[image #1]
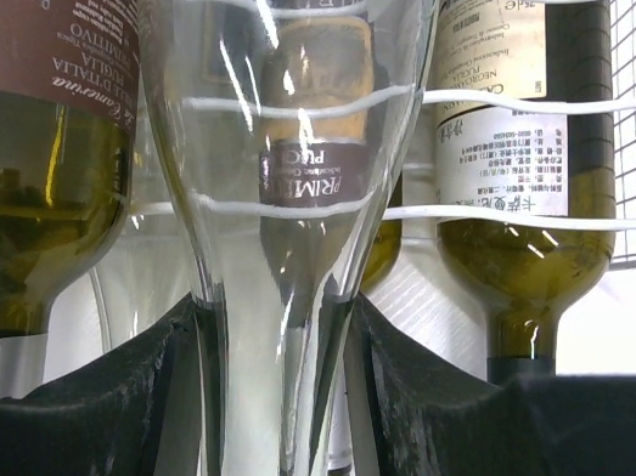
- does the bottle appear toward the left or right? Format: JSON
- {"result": "right"}
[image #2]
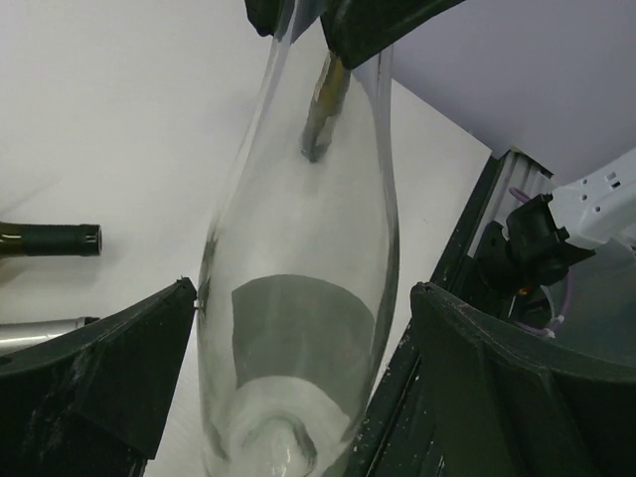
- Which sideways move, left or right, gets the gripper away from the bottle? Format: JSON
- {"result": "right"}
